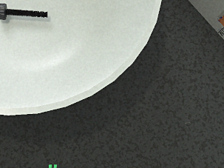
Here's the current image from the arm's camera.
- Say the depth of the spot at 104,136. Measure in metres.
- It's about 0.19 m away.
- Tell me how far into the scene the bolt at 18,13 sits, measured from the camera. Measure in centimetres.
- Approximately 20 cm.
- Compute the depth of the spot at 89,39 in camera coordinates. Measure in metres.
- Its depth is about 0.20 m.
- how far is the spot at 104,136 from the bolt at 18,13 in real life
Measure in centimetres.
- About 9 cm.
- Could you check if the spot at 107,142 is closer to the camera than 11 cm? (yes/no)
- No
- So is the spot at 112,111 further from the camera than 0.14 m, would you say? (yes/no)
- Yes
